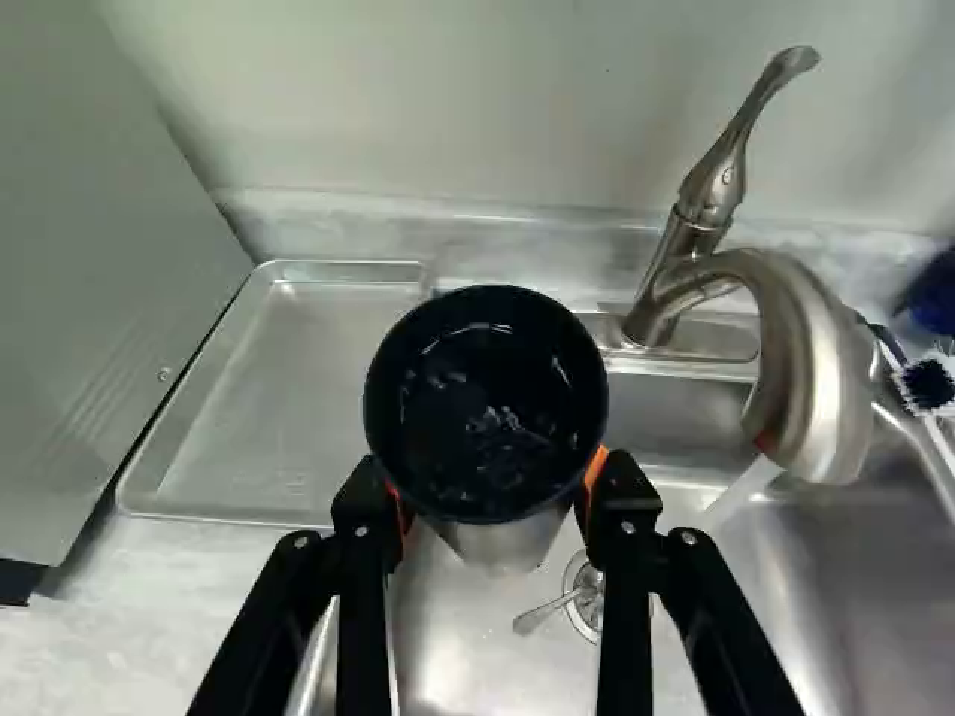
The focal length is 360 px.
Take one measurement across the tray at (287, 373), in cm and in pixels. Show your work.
Real span: about 31.8 cm
Edges: (217, 519), (341, 261)
Apparent span = sqrt((341 - 217)^2 + (519 - 261)^2) = 286 px
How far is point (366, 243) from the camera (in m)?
0.448
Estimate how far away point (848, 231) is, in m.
0.395
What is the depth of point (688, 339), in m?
0.414
